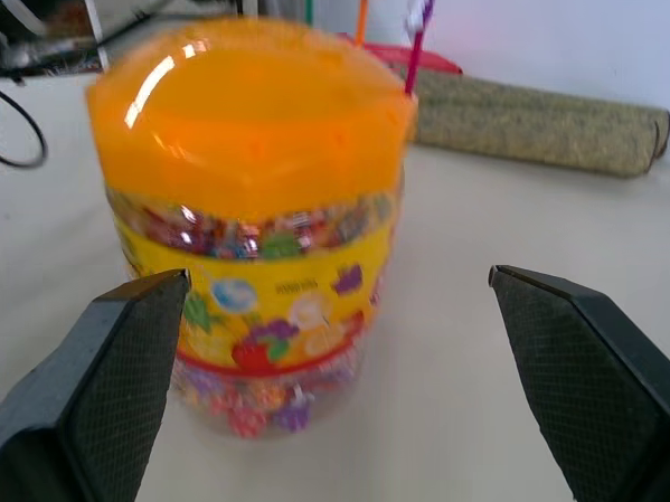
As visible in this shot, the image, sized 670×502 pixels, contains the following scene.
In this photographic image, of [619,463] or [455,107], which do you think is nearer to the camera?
[619,463]

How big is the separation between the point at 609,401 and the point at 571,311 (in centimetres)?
1.5

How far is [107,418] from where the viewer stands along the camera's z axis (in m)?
0.062

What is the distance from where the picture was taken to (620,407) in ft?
0.205

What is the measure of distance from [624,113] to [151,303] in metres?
0.590

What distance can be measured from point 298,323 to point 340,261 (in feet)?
0.121

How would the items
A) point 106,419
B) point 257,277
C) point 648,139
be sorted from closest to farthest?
point 106,419 < point 257,277 < point 648,139

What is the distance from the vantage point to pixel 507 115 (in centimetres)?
53.4

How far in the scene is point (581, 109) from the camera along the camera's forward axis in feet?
1.712

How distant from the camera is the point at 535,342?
85mm

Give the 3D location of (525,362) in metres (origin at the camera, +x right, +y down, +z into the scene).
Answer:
(0.038, 0.022, 0.088)

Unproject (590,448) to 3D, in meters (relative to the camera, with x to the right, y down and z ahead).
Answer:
(0.039, 0.030, 0.068)

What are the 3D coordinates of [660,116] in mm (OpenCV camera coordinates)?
(373, -154, 509)

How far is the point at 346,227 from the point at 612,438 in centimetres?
12.0

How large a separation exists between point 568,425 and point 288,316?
13.2 centimetres

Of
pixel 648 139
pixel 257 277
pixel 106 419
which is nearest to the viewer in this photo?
pixel 106 419

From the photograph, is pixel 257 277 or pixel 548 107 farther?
pixel 548 107

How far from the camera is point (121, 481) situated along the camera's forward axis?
0.065 meters

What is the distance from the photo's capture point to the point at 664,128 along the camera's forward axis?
1.669 feet

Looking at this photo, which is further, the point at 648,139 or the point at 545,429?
the point at 648,139

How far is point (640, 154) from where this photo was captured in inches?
19.68

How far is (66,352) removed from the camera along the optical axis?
63mm
